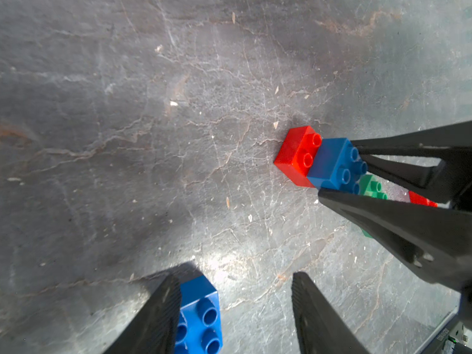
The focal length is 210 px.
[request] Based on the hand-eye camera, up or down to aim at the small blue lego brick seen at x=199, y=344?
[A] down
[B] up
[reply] A
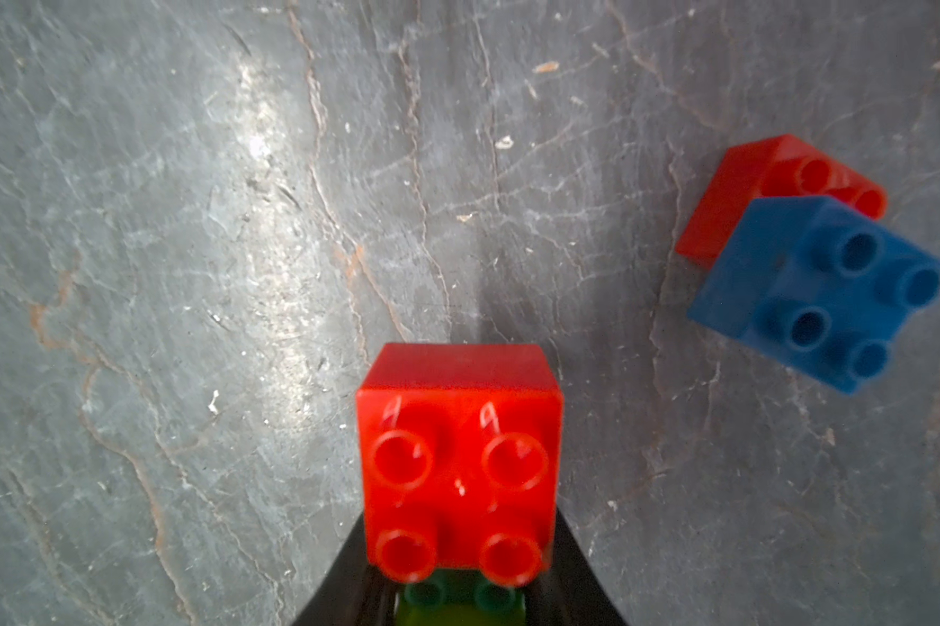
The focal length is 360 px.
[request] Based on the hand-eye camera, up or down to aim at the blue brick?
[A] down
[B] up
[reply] B
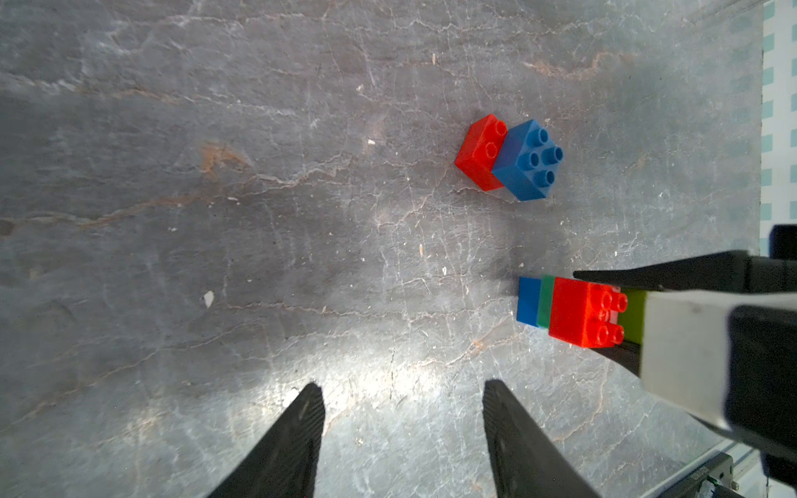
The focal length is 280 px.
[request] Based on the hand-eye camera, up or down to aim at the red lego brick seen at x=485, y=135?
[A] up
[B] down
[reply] A
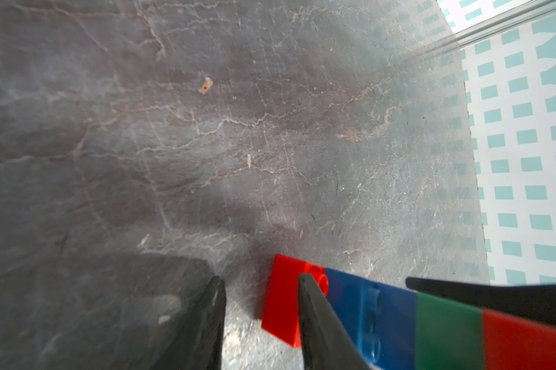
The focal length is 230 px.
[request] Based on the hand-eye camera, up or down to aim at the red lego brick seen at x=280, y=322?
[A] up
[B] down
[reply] B
